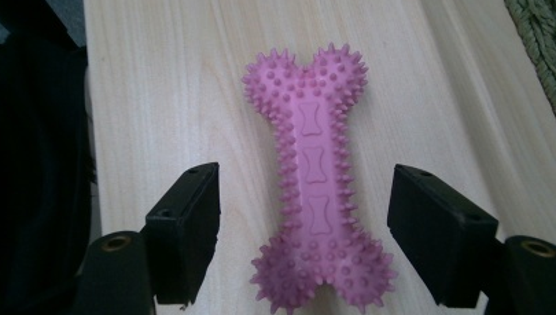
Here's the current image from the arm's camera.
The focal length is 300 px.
Depth of the surface at (253, 257) from the viewer, in cm? Digits only.
=> 14.5
For this image, determine the depth of the surface at (385, 301). Report lengths in cm. Digits only.
=> 13.7
distance from camera to the surface at (87, 87), in cm? Digits only.
=> 25.8
